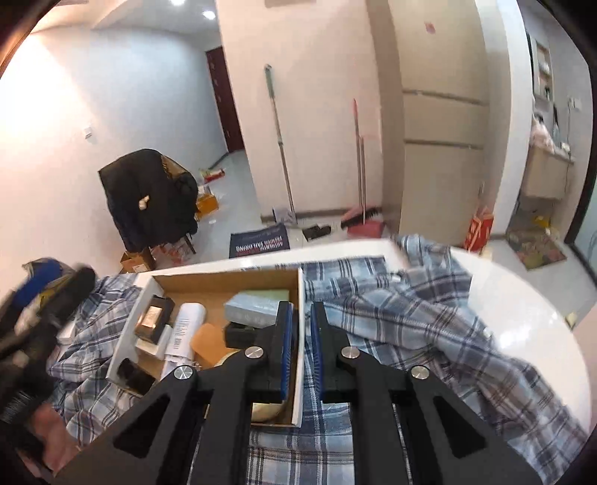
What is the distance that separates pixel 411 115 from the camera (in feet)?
2.72

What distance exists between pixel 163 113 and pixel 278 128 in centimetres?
186.9

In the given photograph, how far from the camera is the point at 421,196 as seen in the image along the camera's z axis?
108.9cm

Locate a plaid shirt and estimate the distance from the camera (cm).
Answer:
[410, 321], 20.6 cm

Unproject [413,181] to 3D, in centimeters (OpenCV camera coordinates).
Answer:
(59.8, -35.1, 104.0)

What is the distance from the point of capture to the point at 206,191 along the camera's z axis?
214.3cm

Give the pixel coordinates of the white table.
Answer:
(522,299)

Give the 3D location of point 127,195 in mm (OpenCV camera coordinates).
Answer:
(-1046, -332, 1101)

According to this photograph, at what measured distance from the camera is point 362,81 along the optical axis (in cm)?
109.9

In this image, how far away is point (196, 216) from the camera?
2045 millimetres

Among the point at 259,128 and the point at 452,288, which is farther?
the point at 259,128

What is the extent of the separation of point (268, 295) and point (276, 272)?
34 millimetres

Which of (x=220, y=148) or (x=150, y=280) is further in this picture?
(x=220, y=148)

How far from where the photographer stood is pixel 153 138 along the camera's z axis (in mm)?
1968

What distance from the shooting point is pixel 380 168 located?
1.45 metres

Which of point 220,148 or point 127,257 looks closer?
point 127,257

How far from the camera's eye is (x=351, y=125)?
1298 mm

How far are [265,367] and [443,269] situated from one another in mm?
265

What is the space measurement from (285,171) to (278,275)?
1.37 metres
